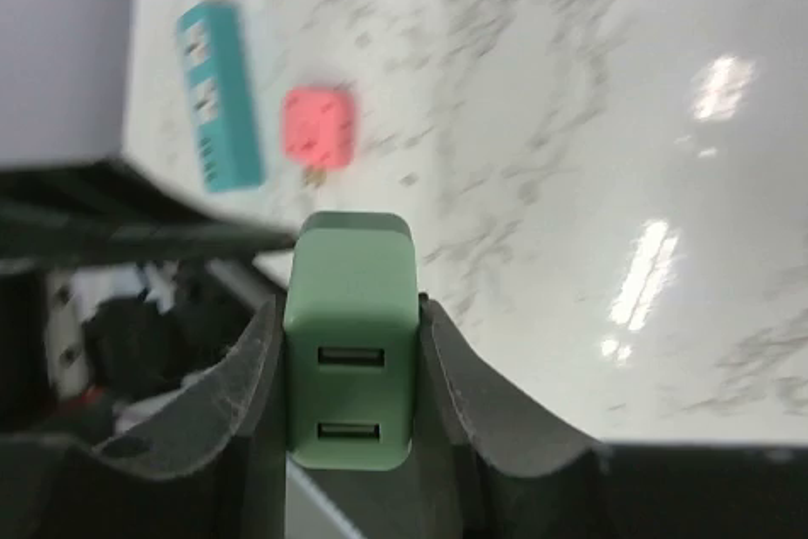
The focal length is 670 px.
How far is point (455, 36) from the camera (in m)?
0.410
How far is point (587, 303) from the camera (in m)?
0.368
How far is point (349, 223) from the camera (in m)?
0.152
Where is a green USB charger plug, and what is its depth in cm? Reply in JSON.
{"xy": [351, 339], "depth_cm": 12.0}
